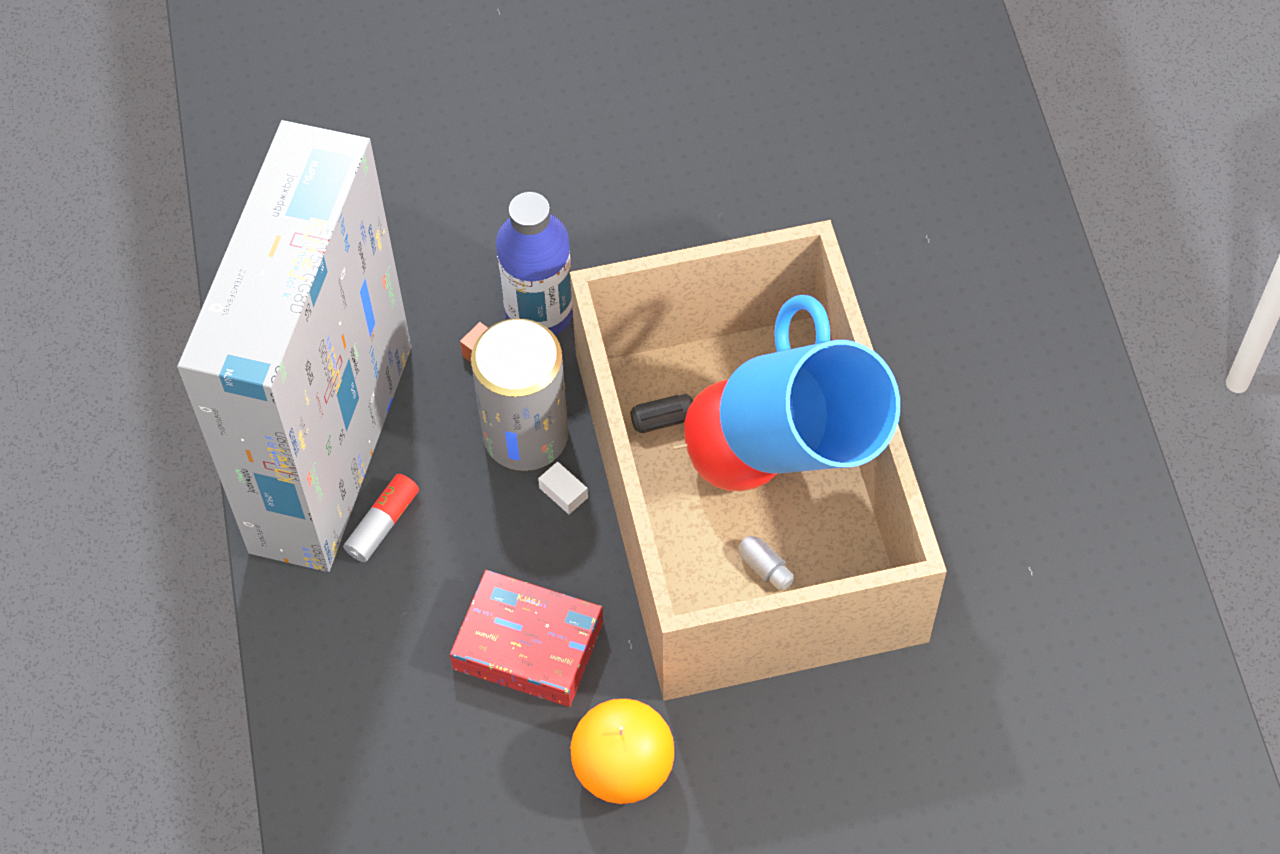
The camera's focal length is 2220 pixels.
* **distance from camera to the screwdriver at (x=660, y=413):** 1.69 m.
* **farther from lens, the spot at pixel (x=1200, y=550) or the box at (x=527, y=638):** The spot at pixel (x=1200, y=550).
* **camera depth of the battery at (x=381, y=518):** 1.66 m.
* **the spot at pixel (x=1257, y=522) depth estimate:** 2.66 m.
* **the spot at pixel (x=967, y=407) camera depth:** 1.72 m.
* **real distance the box at (x=527, y=638) to the battery at (x=381, y=518):** 0.15 m.
